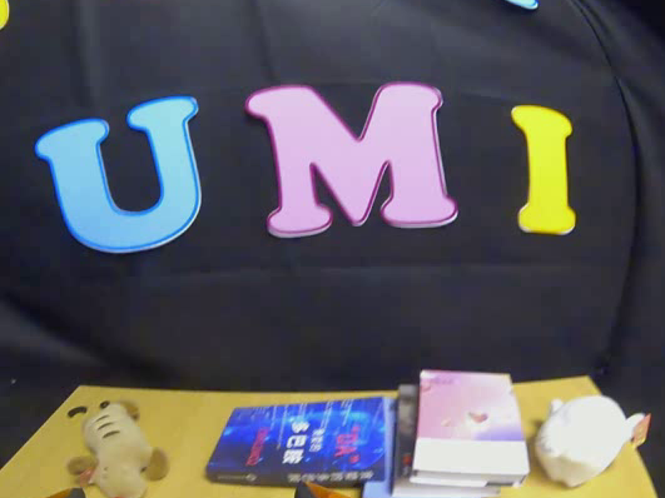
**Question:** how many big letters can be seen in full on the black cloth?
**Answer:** there are three full letters on the cloth.

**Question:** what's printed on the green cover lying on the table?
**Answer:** no cover there is green; one is blue with writing on it

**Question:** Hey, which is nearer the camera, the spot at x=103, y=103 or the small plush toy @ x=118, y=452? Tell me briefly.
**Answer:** The small plush toy @ x=118, y=452 is the nearer one.

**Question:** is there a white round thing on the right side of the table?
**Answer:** yes, there's a round white thing with a tag on the right.

